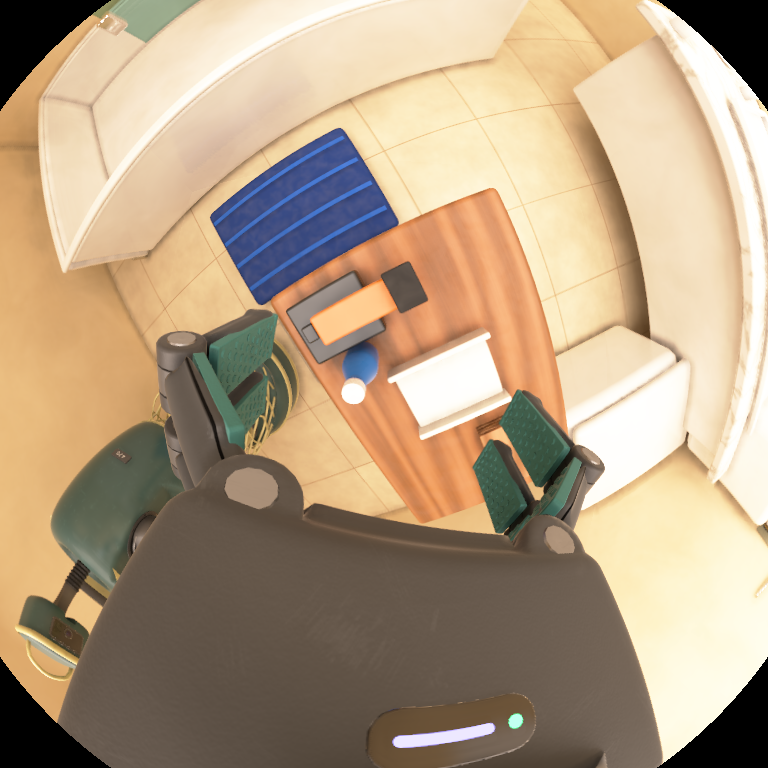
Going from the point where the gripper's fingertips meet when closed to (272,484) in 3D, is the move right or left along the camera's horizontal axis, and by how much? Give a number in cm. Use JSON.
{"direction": "left", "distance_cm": 1.8}

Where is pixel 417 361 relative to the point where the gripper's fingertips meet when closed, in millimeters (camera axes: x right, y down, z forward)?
(49, -42, 301)

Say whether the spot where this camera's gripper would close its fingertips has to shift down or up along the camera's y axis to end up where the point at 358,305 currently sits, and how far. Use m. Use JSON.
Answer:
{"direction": "up", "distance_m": 0.108}

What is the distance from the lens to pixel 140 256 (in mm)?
998

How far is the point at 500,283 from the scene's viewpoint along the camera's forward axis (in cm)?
39.3

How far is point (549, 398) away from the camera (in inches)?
18.77

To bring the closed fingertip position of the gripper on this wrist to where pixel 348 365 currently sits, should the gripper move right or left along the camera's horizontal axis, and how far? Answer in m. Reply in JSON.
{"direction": "left", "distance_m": 0.049}

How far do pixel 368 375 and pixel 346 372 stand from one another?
29 millimetres

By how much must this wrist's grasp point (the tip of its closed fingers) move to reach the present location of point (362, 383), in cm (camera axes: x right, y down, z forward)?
(-2.7, -0.8, 21.0)

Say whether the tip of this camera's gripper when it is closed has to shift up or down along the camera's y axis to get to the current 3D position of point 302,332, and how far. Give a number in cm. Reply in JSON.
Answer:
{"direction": "up", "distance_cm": 8.2}

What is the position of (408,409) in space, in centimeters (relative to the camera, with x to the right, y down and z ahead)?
(4.3, 4.4, 49.2)

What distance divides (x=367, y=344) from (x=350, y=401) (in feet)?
0.40

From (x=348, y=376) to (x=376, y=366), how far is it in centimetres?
5.4

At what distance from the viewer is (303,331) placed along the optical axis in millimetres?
391

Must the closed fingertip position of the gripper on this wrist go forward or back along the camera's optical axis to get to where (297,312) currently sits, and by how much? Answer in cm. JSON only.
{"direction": "forward", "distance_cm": 26.3}

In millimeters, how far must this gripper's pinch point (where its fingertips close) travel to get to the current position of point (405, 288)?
239

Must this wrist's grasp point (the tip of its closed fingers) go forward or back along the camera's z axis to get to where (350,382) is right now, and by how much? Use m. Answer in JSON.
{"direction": "forward", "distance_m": 0.203}

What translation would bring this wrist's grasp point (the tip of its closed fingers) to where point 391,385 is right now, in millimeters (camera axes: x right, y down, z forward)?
(11, -5, 344)

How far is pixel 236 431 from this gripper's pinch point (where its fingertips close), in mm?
86

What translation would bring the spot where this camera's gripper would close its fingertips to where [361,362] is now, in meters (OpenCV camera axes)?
(-0.032, -0.036, 0.248)
